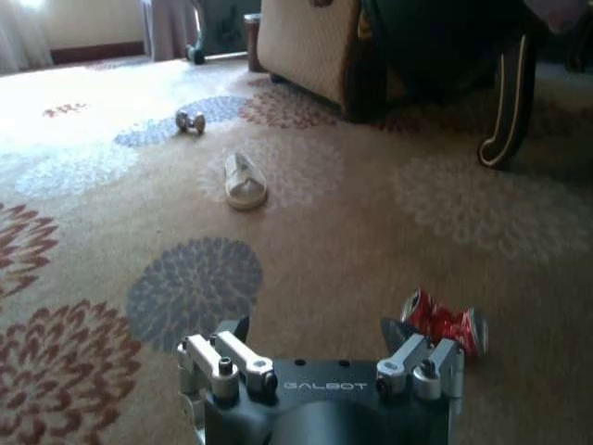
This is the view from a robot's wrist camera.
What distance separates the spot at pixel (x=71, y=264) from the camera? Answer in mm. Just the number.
604
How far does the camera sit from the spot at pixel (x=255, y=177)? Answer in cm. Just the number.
75.6
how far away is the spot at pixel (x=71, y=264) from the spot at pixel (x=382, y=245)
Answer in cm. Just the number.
62.6
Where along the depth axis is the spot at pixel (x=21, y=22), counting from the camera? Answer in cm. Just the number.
236.5
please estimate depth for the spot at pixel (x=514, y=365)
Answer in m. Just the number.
0.406
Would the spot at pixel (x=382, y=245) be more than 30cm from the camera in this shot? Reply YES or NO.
YES.
